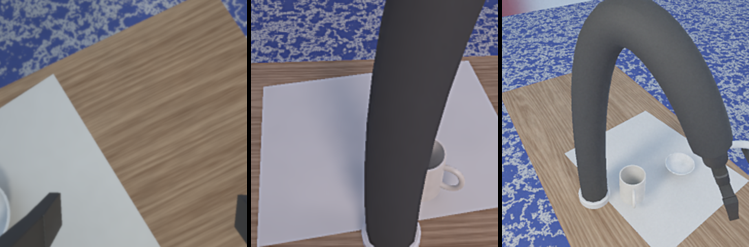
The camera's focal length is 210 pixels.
How far away from the viewer does point 105,74 sit?
(1) 135.3 centimeters
(2) 64.5 centimeters
(3) 30.7 centimeters
3
Could you estimate how far point 39,45 is from the camera?
(1) 65.9 centimeters
(2) 15.1 centimeters
(3) 137.6 centimeters
(4) 31.5 centimeters
3
please estimate depth for point 116,178
(1) 12.4 centimeters
(2) 27.3 centimeters
2
i need the depth for point 139,124
(1) 12.3 centimeters
(2) 28.5 centimeters
(3) 43.3 centimeters
(4) 18.7 centimeters
2
What is the distance between the camera and point 182,79?
(1) 62.5 centimeters
(2) 42.4 centimeters
(3) 28.8 centimeters
3
